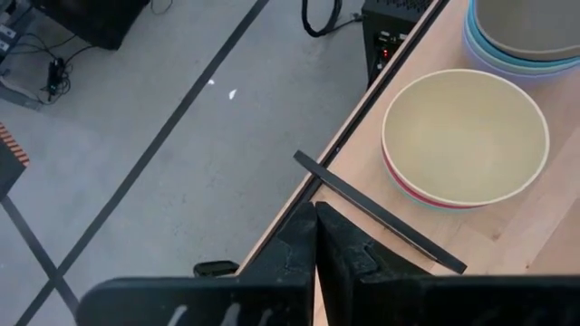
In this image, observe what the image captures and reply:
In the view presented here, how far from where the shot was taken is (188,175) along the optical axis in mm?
1545

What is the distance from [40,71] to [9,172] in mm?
721

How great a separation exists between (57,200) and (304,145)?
155.3cm

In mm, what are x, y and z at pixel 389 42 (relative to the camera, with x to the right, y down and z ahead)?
(313, -401, 942)

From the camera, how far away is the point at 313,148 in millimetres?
1392

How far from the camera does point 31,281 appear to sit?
5.489 feet

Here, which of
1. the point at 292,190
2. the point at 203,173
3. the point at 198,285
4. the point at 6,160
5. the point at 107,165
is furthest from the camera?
the point at 6,160

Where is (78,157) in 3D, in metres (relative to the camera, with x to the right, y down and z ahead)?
(-1.325, -0.056, 1.798)

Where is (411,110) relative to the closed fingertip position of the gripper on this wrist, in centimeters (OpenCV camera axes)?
(12.8, -8.4, 22.9)

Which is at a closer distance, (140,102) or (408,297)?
(408,297)

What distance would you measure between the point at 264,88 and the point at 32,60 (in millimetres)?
1834

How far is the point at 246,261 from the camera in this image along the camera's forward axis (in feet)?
1.586

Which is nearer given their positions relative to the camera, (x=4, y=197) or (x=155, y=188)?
(x=155, y=188)

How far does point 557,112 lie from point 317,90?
110.7 cm

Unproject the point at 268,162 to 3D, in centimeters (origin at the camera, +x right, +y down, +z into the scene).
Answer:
(-11.5, -1.8, 143.8)

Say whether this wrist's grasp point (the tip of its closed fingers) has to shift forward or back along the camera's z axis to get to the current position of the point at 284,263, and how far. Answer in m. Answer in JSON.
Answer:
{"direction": "back", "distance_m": 0.049}

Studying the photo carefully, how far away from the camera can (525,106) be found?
11.36 inches

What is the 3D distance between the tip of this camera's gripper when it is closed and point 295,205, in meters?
0.383

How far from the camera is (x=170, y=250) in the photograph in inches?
58.01

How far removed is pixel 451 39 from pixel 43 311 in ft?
7.310

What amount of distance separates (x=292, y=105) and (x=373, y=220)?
1.101m

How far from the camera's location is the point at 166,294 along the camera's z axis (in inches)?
1.37

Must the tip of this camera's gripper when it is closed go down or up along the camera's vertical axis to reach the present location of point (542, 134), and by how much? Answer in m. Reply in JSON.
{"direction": "up", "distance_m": 0.049}

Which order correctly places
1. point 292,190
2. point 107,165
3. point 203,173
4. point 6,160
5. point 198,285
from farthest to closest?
point 6,160 > point 107,165 > point 203,173 > point 292,190 > point 198,285

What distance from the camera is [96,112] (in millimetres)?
1843

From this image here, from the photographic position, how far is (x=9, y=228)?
181.4 cm
